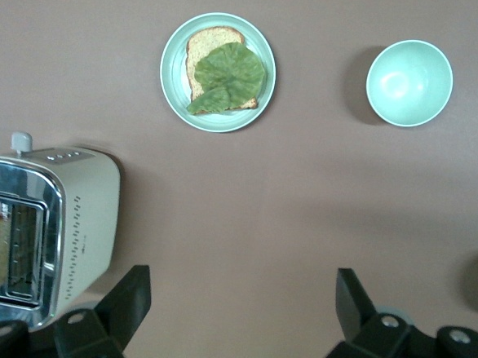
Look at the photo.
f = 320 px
How far ahead of the fingertips, along the gripper's axis, is the toaster?
A) 265mm B) 162mm C) 707mm D) 433mm

A) 265mm

Tell me the sideways offset of the toaster relative to the end effector.
A) 267mm to the left B) 267mm to the right

A) 267mm to the left

In the wrist camera's image, what's the vertical gap between the toaster and the gripper's pointing direction, in millimeters?

4mm up

